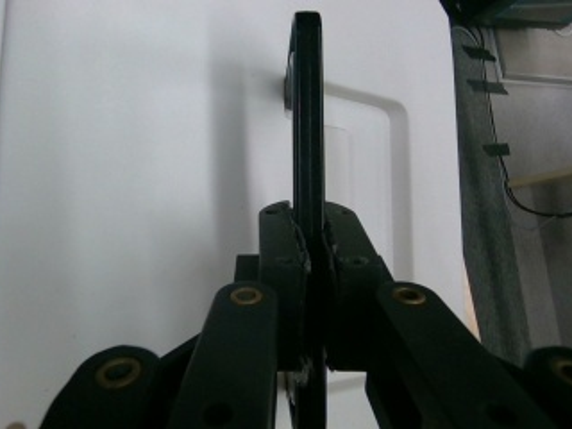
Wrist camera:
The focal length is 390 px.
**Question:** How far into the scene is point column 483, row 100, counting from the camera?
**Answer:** 147.7 centimeters.

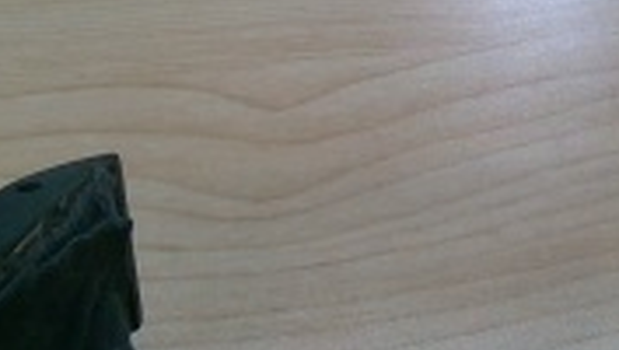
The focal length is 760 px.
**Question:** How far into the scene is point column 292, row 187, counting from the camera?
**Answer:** 15.2 centimeters.

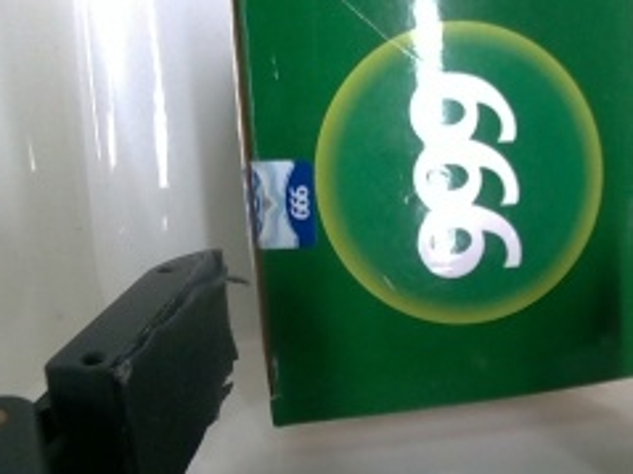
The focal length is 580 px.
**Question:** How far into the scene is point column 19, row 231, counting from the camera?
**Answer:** 18.0 centimeters.

